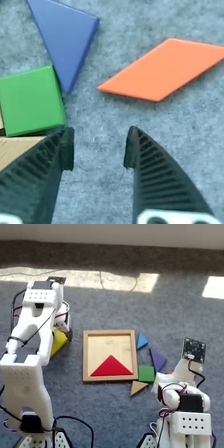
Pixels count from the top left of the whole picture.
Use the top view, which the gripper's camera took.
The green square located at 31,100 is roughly 3.7 centimeters across.
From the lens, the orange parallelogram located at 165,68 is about 14.9 centimeters away.
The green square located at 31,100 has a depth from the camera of 15.6 centimeters.
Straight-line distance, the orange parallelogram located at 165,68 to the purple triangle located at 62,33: 6.2 centimeters.
